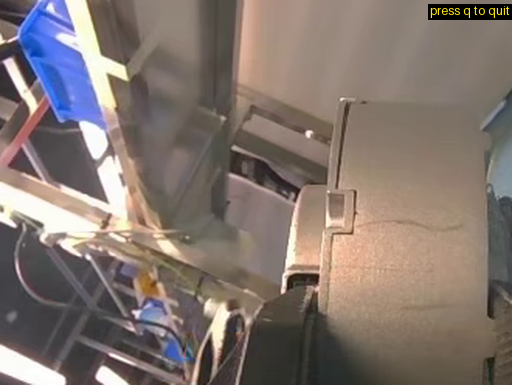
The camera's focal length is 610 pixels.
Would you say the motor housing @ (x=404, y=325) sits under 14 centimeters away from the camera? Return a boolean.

True

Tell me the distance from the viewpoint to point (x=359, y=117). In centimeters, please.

11.0

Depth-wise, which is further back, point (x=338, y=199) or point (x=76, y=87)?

point (x=76, y=87)

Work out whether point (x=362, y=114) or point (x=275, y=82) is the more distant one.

point (x=275, y=82)

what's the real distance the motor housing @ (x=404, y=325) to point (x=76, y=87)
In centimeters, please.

64.6

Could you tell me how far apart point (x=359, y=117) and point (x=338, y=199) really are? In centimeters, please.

1.8

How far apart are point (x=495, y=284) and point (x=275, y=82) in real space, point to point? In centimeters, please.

98.2

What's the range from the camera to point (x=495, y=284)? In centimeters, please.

8.9

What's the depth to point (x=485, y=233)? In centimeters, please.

9.3

